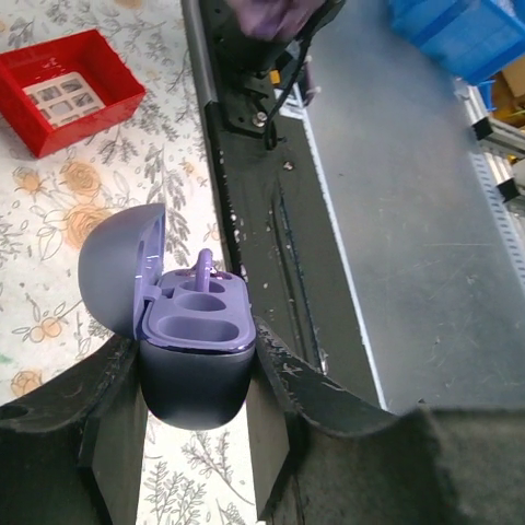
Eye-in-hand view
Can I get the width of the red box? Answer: The red box: about 0.073 m.
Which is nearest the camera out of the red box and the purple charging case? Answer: The purple charging case, I think.
